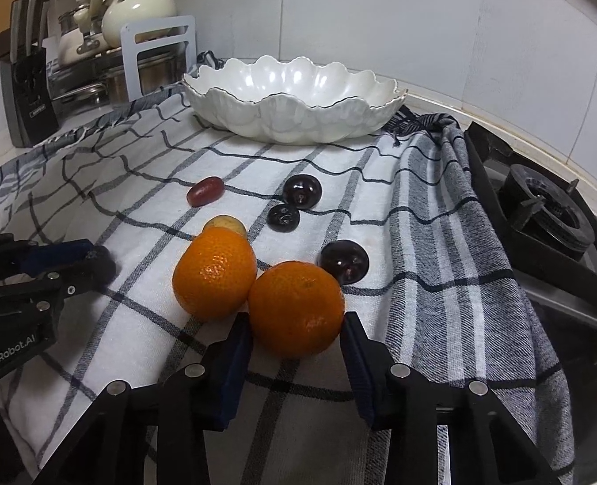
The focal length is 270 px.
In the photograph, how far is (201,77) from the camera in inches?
12.14

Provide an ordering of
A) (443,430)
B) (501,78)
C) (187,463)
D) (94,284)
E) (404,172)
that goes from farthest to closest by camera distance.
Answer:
(501,78) → (404,172) → (94,284) → (443,430) → (187,463)

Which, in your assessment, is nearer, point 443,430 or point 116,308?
point 443,430

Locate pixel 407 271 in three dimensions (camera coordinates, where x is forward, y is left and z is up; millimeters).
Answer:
(144, -61, -16)

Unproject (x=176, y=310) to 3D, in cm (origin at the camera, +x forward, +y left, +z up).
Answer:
(13.6, 6.7, -3.7)

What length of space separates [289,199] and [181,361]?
0.427 ft

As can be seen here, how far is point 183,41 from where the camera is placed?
39.3cm

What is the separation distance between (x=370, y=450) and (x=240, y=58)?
0.599m

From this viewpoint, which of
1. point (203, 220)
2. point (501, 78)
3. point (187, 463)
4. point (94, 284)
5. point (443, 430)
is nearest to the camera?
point (187, 463)

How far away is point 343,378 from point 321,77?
1.431 ft

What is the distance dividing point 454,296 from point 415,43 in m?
0.411

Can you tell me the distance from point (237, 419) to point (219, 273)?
6.6 centimetres

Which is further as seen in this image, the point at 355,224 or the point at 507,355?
the point at 355,224

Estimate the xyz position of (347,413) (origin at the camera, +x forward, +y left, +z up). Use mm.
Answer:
(103, -22, -76)

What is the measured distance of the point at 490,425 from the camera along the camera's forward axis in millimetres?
48

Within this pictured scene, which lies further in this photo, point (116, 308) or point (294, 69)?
point (294, 69)

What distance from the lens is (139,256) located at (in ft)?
0.524

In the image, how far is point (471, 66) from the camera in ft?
1.001

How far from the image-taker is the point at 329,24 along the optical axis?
351 mm

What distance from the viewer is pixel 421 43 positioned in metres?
0.318

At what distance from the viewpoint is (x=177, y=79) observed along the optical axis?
17.67 inches

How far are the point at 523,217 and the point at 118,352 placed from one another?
0.853 feet

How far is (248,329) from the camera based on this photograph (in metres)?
0.106
